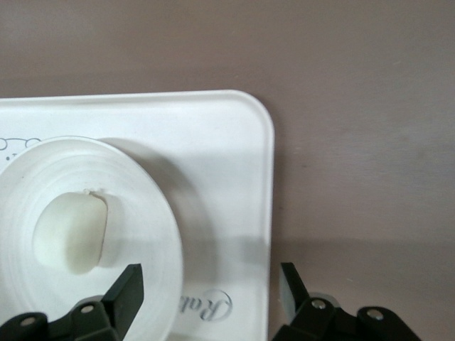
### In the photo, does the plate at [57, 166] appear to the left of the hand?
yes

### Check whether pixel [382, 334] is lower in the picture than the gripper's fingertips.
yes

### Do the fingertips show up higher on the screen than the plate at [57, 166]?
no

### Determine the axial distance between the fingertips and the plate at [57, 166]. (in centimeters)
9.7

